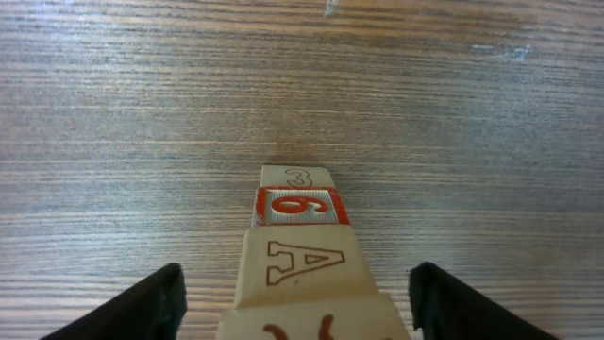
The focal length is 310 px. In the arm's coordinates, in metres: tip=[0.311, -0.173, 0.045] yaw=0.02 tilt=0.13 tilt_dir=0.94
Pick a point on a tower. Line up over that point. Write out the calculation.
Tower: at (301, 260)
Where the gripper would land: (291, 199)
Gap right in the picture ~ -0.001 m
Gap up in the picture ~ 0.020 m, after correcting for the viewing angle (in raw pixels, the point is below the landing spot)
Picture right, in the arm's axes = (cos(yaw), sin(yaw)) = (cos(0.02), sin(0.02)) = (1.000, 0.020)
Picture up, in the arm's axes = (-sin(yaw), cos(yaw)) = (-0.020, 1.000)
Move = gap right * picture right + gap up * picture up = -0.001 * (1.000, 0.020) + 0.020 * (-0.020, 1.000) = (-0.001, 0.020) m
New position = tip + move = (0.311, -0.173) + (-0.001, 0.020) = (0.310, -0.153) m
Distance to move = sqrt((-0.001)**2 + 0.020**2) = 0.02002 m
Lined up already (within 0.02 m)? 0.02002 >= 0.02, so no
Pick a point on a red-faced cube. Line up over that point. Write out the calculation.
Red-faced cube: at (301, 205)
Where the gripper would land: (291, 199)
Gap right in the picture ~ 0.001 m
Gap up in the picture ~ 0.021 m
Picture right, in the arm's axes = (cos(yaw), sin(yaw)) = (cos(0.02), sin(0.02)) = (1.000, 0.020)
Picture up, in the arm's axes = (-sin(yaw), cos(yaw)) = (-0.020, 1.000)
Move = gap right * picture right + gap up * picture up = 0.001 * (1.000, 0.020) + 0.021 * (-0.020, 1.000) = (0.001, 0.021) m
New position = tip + move = (0.311, -0.173) + (0.001, 0.021) = (0.312, -0.152) m
Distance to move = sqrt(0.001**2 + 0.021**2) = 0.021 m
Lined up already (within 0.02 m)? 0.021 >= 0.02, so no
